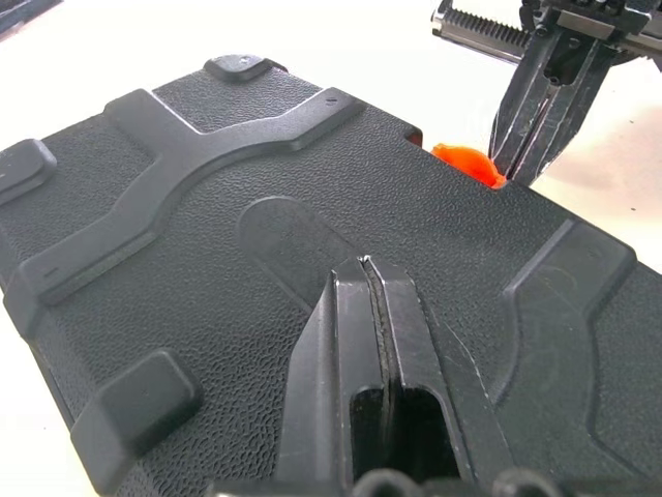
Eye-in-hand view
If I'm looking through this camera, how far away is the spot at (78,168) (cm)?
15.3 centimetres.
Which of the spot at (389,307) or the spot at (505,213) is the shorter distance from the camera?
The spot at (389,307).
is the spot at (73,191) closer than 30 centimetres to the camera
Yes.
